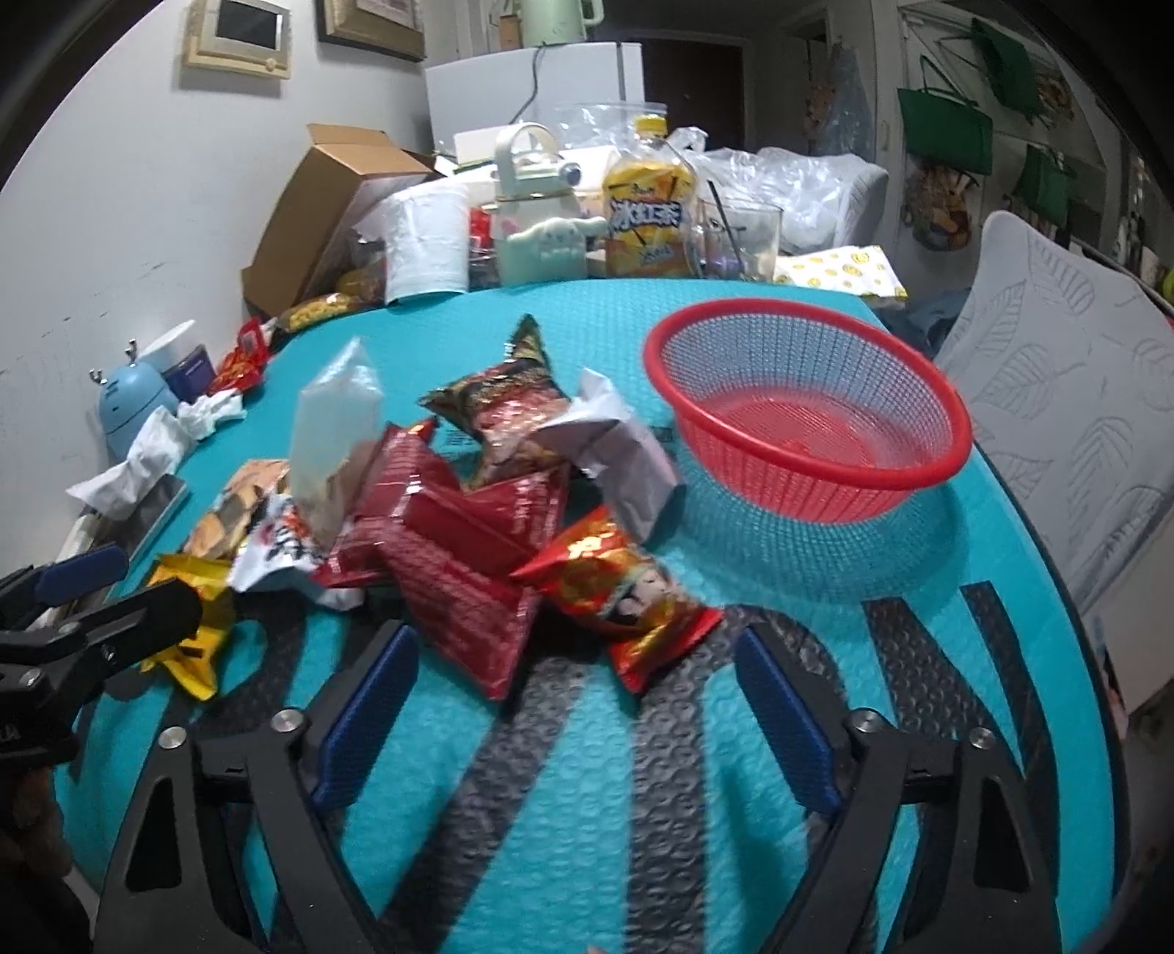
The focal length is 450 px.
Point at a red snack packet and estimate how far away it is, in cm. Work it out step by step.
Pixel: (593, 571)
Edges: (556, 537), (680, 656)
Apparent size = √((680 − 556)² + (656 − 537)²) = 172 px
Physical size ≈ 6.1 cm
Depth = focal length × physical size / apparent size = 450 × 6.1 / 172 = 16.0 cm
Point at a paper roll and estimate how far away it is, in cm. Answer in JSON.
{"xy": [425, 216], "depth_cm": 37.5}
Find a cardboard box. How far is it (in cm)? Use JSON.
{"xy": [352, 166], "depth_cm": 35.9}
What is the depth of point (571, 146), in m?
0.552
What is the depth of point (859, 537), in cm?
19.1
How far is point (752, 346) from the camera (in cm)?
26.9
